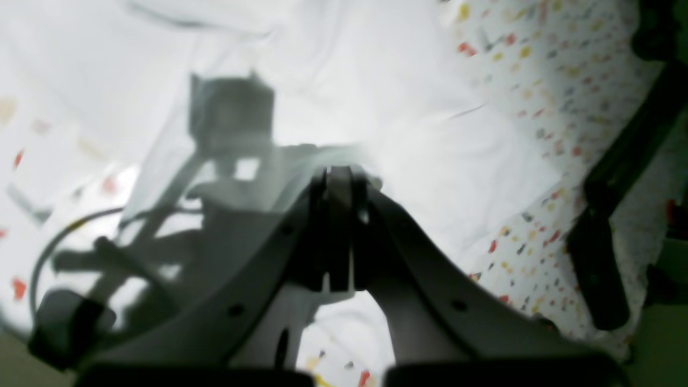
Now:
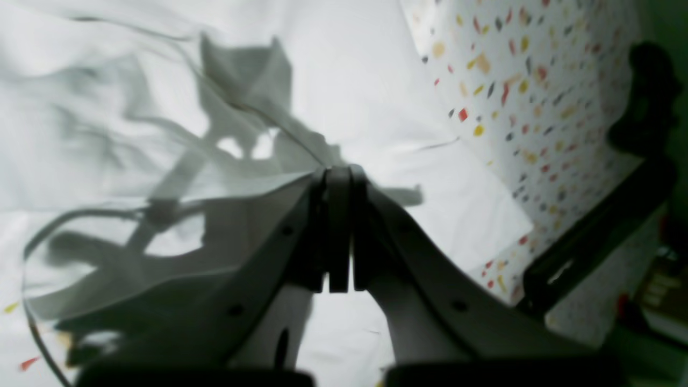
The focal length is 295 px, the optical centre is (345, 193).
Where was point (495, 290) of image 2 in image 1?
[561, 200]
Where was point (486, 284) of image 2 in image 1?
[552, 194]
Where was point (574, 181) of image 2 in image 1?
[615, 90]
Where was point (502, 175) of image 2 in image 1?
[551, 91]
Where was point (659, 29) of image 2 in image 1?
out of view
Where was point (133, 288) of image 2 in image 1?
hidden
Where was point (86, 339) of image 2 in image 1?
hidden
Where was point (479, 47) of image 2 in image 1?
out of view
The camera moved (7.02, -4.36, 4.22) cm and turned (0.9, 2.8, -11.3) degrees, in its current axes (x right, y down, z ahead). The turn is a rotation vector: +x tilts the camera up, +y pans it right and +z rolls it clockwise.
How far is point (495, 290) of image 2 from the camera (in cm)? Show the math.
Match in image 1: (561, 200)
Lens distortion: small
Without the rotation = (561, 200) rotated by (-0.9, -2.8, 11.3) degrees = (534, 244)
Parallax in y = 244 - 290 = -46 px
Pixels from centre = 244 - 193 = 51 px
Depth = (focal length * move down - pixels from centre * move ahead) / parallax = (295 * (-4.36) - 51 * 4.22) / (-46) = (-1286.2 - 215.22) / (-46) = -1501.42 / (-46) = 32.6 cm
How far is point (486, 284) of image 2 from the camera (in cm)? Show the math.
Match in image 1: (552, 194)
Lens distortion: small
Without the rotation = (552, 194) rotated by (-0.9, -2.8, 11.3) degrees = (527, 236)
Parallax in y = 236 - 284 = -48 px
Pixels from centre = 236 - 193 = 43 px
Depth = (focal length * move down - pixels from centre * move ahead) / parallax = (295 * (-4.36) - 43 * 4.22) / (-48) = (-1286.2 - 181.46) / (-48) = -1467.66 / (-48) = 30.6 cm
